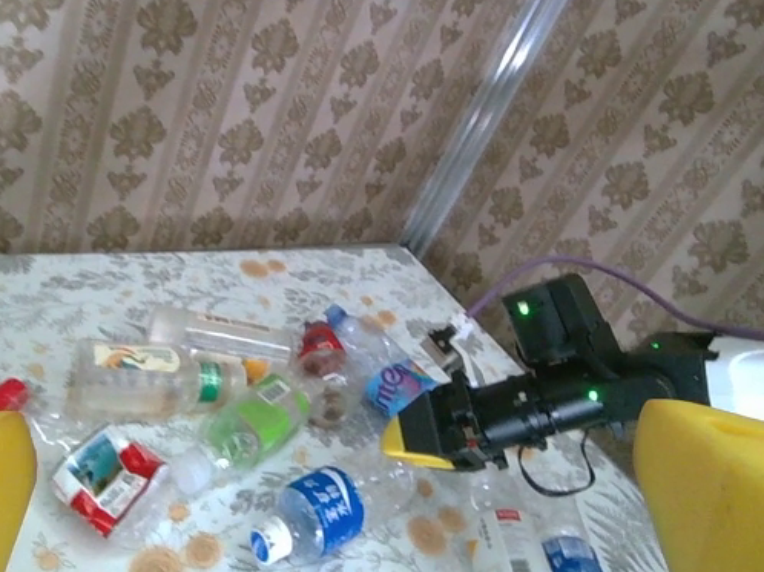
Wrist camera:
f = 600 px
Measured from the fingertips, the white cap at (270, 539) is 44.6 cm away.
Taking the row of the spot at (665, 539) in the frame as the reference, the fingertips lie above it.
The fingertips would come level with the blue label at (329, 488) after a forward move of 27.8 cm.
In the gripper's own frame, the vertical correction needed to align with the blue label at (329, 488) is 34.8 cm down.
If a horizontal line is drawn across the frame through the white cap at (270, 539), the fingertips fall above it.
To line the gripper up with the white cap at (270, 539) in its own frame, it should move 4.1 cm left and 36.9 cm down.
